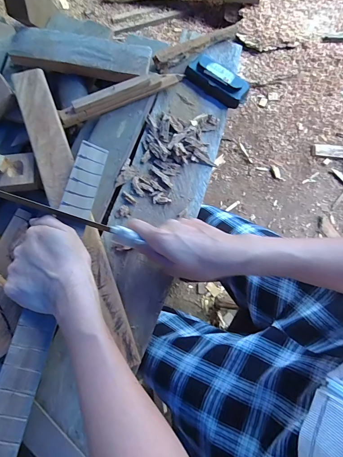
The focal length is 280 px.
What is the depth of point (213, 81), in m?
0.45
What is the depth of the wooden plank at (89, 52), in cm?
46.5
